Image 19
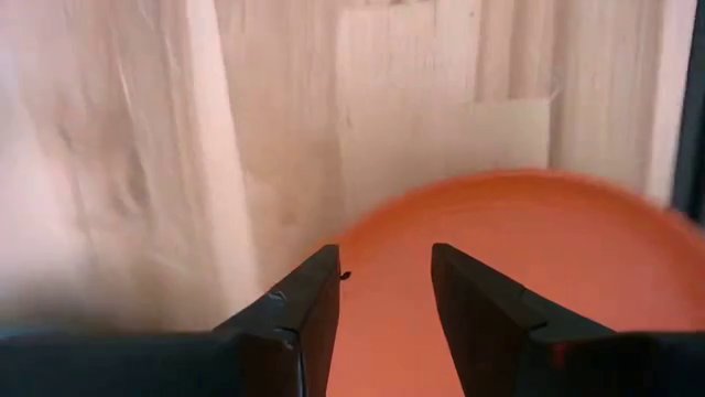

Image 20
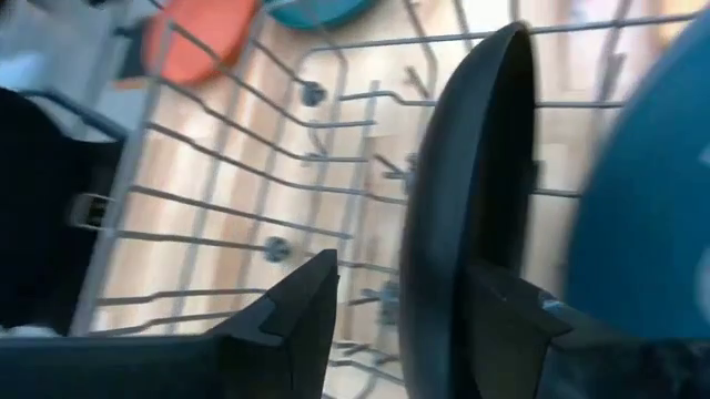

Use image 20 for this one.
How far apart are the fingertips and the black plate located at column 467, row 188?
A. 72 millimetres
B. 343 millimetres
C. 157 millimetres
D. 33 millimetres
D. 33 millimetres
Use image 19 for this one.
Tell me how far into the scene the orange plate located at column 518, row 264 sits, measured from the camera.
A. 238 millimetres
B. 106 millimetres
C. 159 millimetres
C. 159 millimetres
